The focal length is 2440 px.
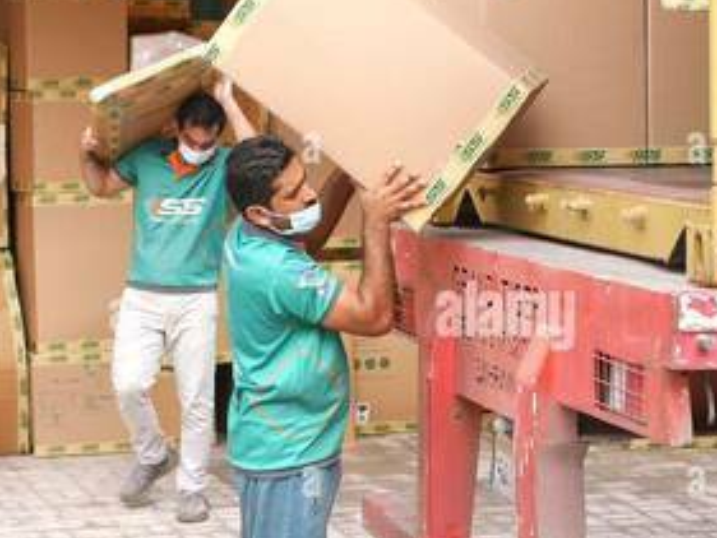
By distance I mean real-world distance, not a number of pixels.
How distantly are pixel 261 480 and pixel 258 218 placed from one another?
0.66 m

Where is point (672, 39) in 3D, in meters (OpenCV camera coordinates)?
(0.86, -0.63, 6.70)

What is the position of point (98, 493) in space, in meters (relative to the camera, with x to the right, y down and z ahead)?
(-1.15, 0.99, 10.79)

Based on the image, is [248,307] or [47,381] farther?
[47,381]

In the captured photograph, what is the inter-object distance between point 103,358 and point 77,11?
167cm

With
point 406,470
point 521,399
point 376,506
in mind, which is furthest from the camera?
point 406,470

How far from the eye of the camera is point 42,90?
11858mm

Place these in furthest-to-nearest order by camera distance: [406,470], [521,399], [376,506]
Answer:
[406,470], [376,506], [521,399]

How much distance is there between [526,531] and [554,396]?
351mm

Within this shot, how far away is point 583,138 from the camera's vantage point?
6.66 m

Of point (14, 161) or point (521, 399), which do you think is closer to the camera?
point (521, 399)

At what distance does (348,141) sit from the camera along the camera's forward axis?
20.1 ft

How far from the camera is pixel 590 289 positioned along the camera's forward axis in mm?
5466

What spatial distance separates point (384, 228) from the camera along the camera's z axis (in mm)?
6017

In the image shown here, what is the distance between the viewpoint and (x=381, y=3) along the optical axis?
6.11 metres

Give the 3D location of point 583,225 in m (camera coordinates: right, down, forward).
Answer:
(0.57, -0.11, 6.24)

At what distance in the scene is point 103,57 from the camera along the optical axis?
470 inches

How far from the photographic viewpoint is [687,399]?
5.08 metres

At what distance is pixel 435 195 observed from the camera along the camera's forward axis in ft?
19.9

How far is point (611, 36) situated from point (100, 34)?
5613 mm

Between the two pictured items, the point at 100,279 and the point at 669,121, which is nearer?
the point at 669,121

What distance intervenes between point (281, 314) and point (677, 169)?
1215 millimetres

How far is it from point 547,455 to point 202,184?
4.54 m
